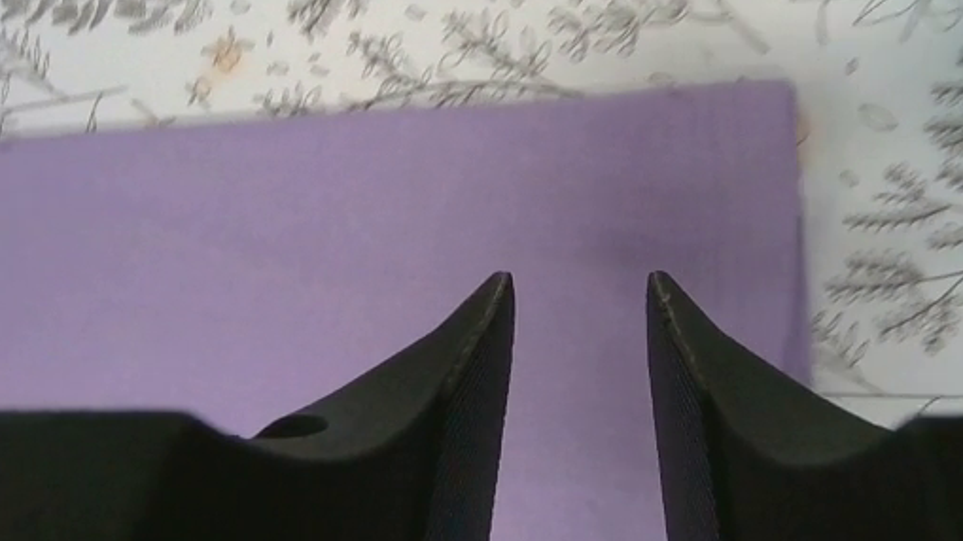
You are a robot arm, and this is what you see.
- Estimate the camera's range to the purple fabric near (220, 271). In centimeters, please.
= 25.1
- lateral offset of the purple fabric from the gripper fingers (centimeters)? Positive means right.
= -12.3
